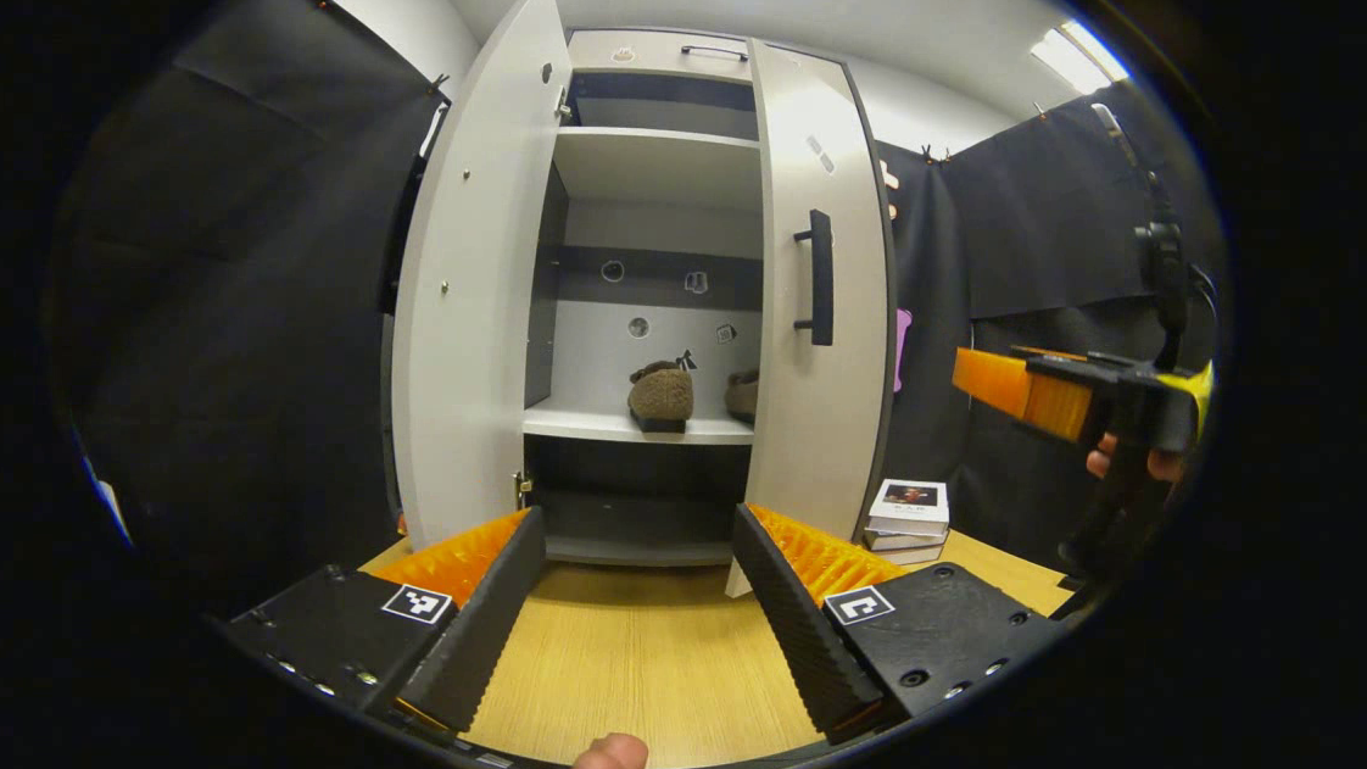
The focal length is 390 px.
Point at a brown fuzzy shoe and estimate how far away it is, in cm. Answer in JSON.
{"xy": [664, 386], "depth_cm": 44.4}
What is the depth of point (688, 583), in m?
0.53
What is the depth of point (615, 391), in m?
0.75
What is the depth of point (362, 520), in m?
0.71
